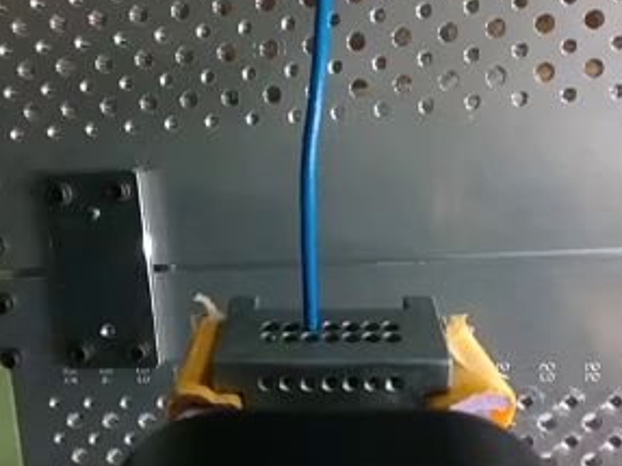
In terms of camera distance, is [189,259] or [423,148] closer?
[423,148]

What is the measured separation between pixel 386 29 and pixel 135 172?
13.5 cm

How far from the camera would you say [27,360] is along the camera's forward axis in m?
0.346

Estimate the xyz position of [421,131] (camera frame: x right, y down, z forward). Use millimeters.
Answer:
(50, -46, 295)

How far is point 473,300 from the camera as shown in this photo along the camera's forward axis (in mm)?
303

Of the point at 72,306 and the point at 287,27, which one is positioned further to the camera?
the point at 72,306

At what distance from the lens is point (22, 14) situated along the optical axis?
31.6 centimetres

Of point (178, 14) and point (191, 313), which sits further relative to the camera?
point (191, 313)

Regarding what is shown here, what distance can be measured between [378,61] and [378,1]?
0.025m

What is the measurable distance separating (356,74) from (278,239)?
85 millimetres

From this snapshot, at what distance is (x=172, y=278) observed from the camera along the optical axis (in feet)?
1.069

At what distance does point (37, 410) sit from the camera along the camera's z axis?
0.350 metres

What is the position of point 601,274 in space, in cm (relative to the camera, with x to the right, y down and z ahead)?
(13.0, 1.9, 29.2)

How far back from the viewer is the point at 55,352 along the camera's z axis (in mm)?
343

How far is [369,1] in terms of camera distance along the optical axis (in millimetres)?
289

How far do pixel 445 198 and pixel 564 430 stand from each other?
12.4 cm

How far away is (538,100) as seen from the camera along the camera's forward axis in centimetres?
28.5
